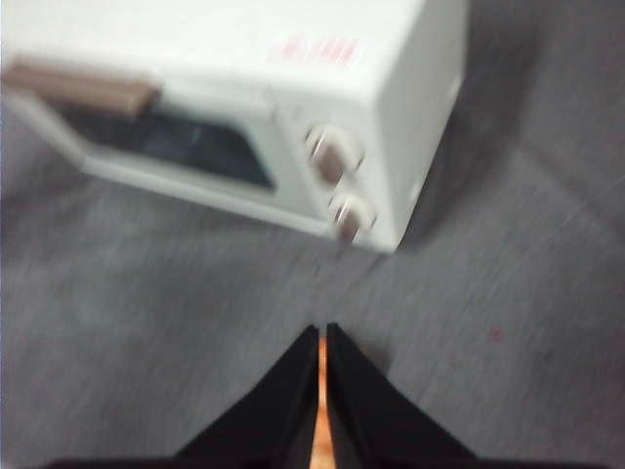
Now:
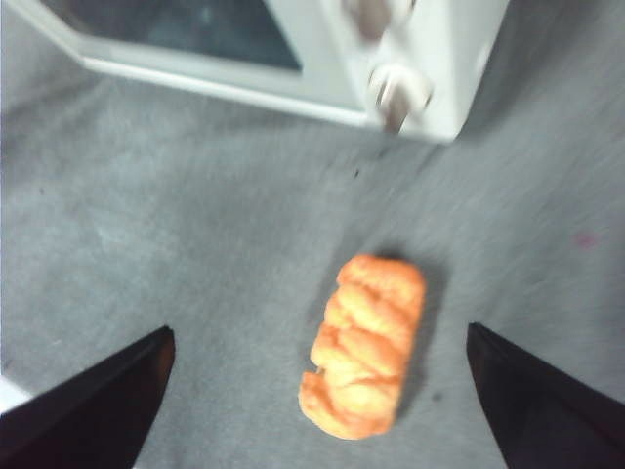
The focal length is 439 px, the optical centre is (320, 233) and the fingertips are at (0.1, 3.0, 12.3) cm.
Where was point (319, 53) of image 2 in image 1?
[291, 180]
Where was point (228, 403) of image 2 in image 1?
out of view
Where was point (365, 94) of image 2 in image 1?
[326, 212]
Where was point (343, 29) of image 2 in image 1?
[310, 170]
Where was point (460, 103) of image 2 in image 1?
[398, 224]
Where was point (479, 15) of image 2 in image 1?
[410, 165]
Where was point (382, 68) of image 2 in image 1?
[339, 196]
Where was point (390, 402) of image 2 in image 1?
out of view
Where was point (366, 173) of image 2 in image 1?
[325, 271]
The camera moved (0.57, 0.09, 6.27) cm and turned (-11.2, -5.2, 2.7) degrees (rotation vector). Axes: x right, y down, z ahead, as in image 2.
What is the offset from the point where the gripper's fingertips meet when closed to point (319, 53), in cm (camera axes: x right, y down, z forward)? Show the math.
Match in image 1: (291, 180)
Lens distortion: small
Corrected for the turn = (291, 180) rotated by (11.2, 5.2, -2.7) degrees = (326, 90)
Disparity in y = 90 - 53 = 37 px
Pixels from centre = 90 - 233 = -143 px
Depth = (focal length × move down - pixels from centre × move ahead) / disparity = (439 × 0.09 - (-143) × 6.27) / 37 = (39.51 - (-896.61)) / 37 = 936.12 / 37 = 25.3 cm
Right of the camera = (x - centre x) × depth / focal length = (319 - 320) × 25.3 / 439 = -0.1 cm
Down from the camera = (y - centre y) × depth / focal length = (53 - 233) × 25.3 / 439 = -10.4 cm
From the fingertips = (right, down, depth) - fingertips = (-0.1, -10.4, 25.3) - (0.1, 3.0, 12.3) = (-0.2, -13.4, 13.0) cm
If I closed now, would that point be between the fingertips? no
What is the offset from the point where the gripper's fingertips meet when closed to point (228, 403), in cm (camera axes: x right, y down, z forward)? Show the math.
Match in image 1: out of view, so can't triangulate
Depth by eye ≈ 30.7 cm
Right of the camera = (x - centre x) × depth / focal length = (228 - 320) × 30.7 / 439 = -6.4 cm
Down from the camera = (y - centre y) × depth / focal length = (403 - 233) × 30.7 / 439 = 11.9 cm
From the fingertips = (right, down, depth) - fingertips = (-6.4, 11.9, 30.7) - (0.1, 3.0, 12.3) = (-6.5, 8.9, 18.4) cm
If I closed now, would that point be between the fingertips? no
